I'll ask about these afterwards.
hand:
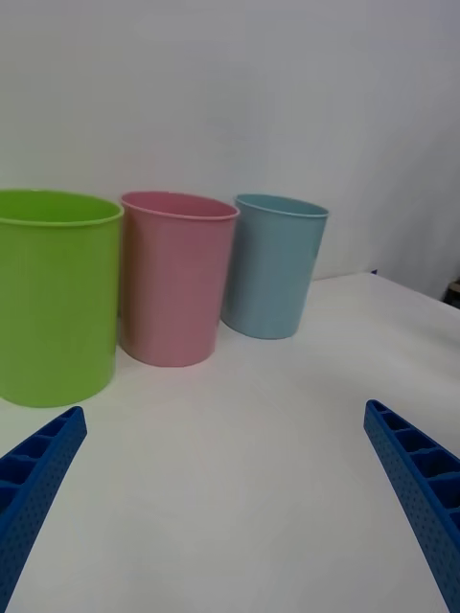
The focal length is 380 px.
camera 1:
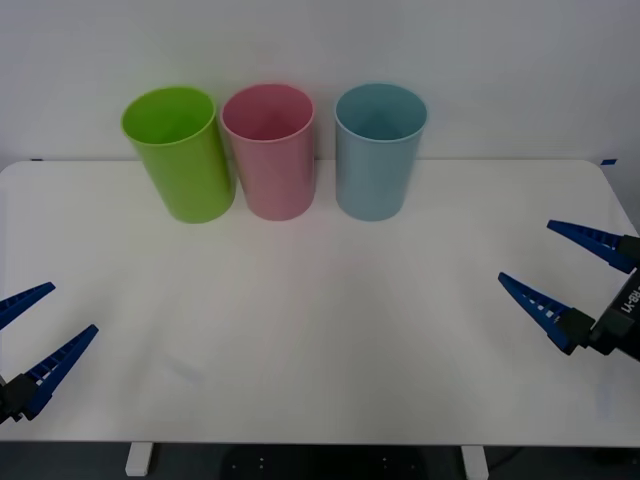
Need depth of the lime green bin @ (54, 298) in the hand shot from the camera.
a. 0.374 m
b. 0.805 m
a
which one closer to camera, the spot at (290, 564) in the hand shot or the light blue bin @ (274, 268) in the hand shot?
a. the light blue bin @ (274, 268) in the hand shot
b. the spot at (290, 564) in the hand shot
b
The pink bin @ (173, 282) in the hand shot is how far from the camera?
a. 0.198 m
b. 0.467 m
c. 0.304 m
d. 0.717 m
b
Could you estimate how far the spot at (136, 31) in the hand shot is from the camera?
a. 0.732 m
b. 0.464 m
b
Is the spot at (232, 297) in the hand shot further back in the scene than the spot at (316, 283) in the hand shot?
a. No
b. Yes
a
